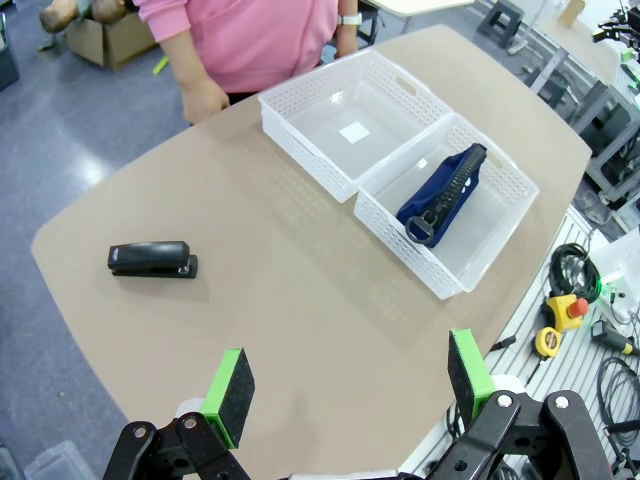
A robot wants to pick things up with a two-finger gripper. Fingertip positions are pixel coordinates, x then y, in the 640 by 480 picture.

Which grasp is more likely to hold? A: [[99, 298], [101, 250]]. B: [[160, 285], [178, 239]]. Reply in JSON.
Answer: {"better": "B", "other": "misses"}

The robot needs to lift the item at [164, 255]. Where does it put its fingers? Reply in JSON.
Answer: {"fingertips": [[157, 237], [160, 286]]}

